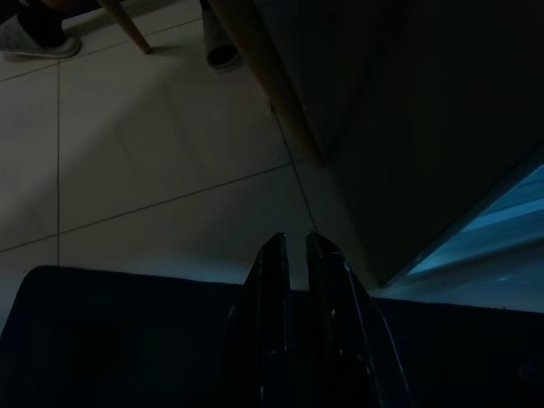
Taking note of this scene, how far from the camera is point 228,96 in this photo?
2.987 ft

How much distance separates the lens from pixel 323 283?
0.080 metres

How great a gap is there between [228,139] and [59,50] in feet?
2.039

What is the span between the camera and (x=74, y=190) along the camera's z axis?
0.850 meters

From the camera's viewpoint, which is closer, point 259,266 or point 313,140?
point 259,266

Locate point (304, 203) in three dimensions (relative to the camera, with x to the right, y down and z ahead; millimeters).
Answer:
(70, -4, 777)

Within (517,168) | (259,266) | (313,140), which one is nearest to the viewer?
(259,266)

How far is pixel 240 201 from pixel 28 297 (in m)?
0.523

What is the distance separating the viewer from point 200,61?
965mm

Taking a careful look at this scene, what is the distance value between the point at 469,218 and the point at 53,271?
2.761 feet

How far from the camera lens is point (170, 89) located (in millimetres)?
935

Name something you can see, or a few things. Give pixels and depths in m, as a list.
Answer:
- tiled floor [153,169]: 0.853 m

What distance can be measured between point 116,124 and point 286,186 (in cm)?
49.2

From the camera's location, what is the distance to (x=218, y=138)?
867 millimetres

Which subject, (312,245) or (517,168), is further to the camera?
(517,168)

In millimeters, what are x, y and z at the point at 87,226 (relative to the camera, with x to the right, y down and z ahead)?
(-445, 50, 813)

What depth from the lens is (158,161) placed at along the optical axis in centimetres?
85.9

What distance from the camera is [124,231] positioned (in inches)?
31.54
